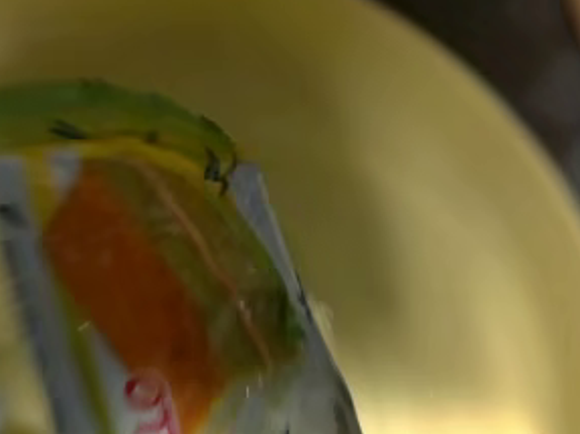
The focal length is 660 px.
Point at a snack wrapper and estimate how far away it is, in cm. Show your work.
Position in the image: (182, 358)
Edges: (45, 385), (305, 302)
Span in pixels = sqrt((305 - 45)^2 + (385 - 302)^2) = 273 px
Real span: about 4.3 cm
Distance = focal length * real span / span in pixels = 660 * 4.3 / 273 = 10.4 cm
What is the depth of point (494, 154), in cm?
11.6
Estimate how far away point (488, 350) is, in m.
0.120
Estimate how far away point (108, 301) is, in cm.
10.1
